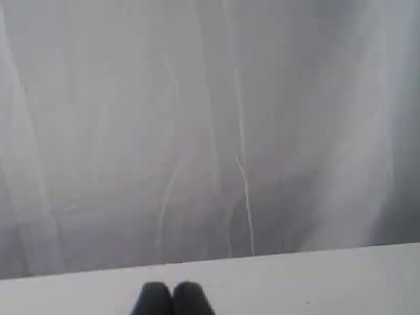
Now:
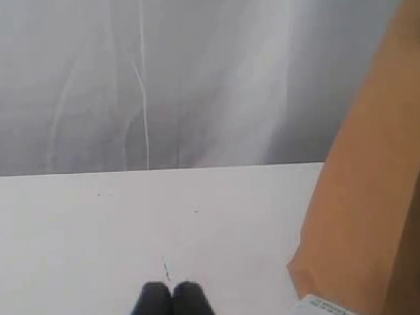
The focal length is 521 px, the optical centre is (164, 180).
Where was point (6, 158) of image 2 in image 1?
[119, 248]
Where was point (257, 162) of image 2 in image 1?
[365, 242]
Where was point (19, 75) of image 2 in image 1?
[129, 173]
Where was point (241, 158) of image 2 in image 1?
[348, 238]
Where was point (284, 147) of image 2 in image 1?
[392, 227]
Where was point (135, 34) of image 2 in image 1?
[233, 128]
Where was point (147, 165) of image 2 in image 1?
[252, 249]
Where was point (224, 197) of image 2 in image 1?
[334, 286]
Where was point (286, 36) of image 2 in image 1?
[386, 117]
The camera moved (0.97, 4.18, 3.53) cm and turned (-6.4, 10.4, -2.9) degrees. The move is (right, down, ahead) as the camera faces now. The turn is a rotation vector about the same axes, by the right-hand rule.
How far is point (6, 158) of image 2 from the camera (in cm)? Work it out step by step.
Match in image 1: (119, 248)
Lens distortion: small
Without the rotation = (119, 248) rotated by (6.4, -10.4, 2.9) degrees = (20, 186)
Parallax in y = 186 - 158 = 28 px
Pixels from centre = 186 - 180 = 6 px
Depth = (focal length * move down - pixels from centre * move ahead) / parallax = (521 * 4.18 - 6 * 3.53) / 28 = (2177.78 - 21.18) / 28 = 2156.6 / 28 = 77.0 cm
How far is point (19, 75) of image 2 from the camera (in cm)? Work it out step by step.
Match in image 1: (129, 173)
Lens distortion: small
Without the rotation = (129, 173) rotated by (6.4, -10.4, 2.9) degrees = (33, 109)
Parallax in y = 109 - 75 = 34 px
Pixels from centre = 109 - 180 = -71 px
Depth = (focal length * move down - pixels from centre * move ahead) / parallax = (521 * 4.18 - (-71) * 3.53) / 34 = (2177.78 - (-250.63)) / 34 = 2428.41 / 34 = 71.4 cm
